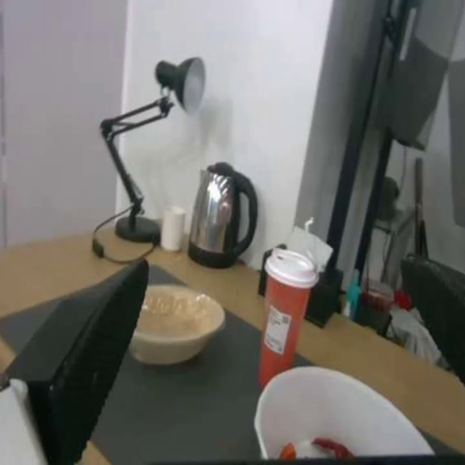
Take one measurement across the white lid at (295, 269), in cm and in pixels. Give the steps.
Actual size ≈ 8.8 cm
Edges: (268, 258), (317, 279)
Size in pixels = √((317 - 268)² + (279 - 258)²) = 53 px
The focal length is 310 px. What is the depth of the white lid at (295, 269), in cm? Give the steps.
Depth = focal length × actual size / size in pixels = 310 × 8.8 / 53 = 51.5 cm
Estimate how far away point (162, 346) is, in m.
0.522
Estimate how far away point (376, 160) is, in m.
1.385
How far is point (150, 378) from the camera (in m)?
0.540
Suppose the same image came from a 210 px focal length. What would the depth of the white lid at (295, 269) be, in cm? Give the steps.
Depth = focal length × actual size / size in pixels = 210 × 8.8 / 53 = 34.9 cm
